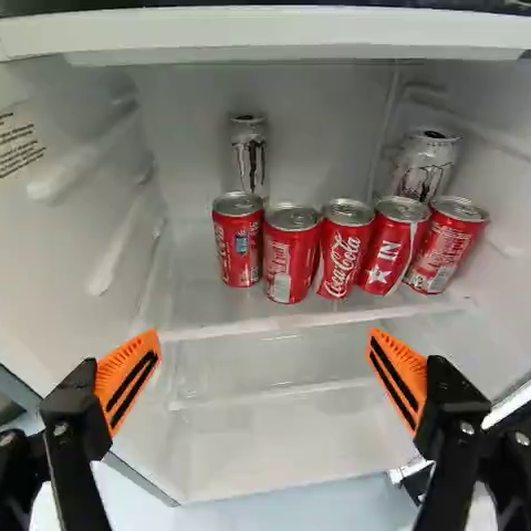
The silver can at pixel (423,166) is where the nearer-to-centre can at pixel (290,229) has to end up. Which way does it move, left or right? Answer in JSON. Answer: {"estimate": "right"}
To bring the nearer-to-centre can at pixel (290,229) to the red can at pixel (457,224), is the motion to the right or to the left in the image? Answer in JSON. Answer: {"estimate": "right"}
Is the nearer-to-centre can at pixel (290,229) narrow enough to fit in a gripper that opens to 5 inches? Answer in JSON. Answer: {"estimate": true}
